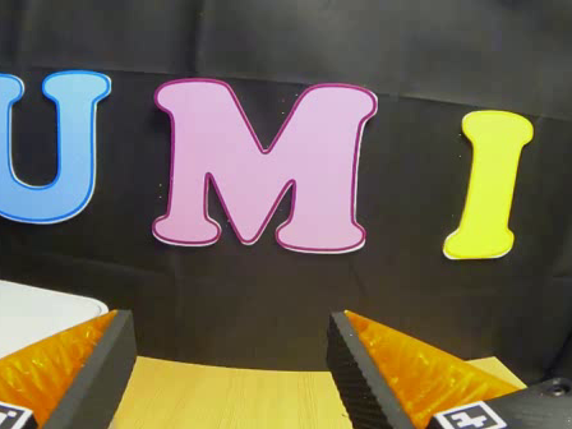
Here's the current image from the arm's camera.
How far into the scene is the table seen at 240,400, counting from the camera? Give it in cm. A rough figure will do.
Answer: 69 centimetres.
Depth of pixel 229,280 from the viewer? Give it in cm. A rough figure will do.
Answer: 69 centimetres.
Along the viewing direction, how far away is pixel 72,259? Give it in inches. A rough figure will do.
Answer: 26 inches.
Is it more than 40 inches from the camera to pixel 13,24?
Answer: Nope.
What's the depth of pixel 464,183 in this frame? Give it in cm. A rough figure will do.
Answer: 68 centimetres.
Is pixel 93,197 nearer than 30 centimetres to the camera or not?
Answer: Nope.
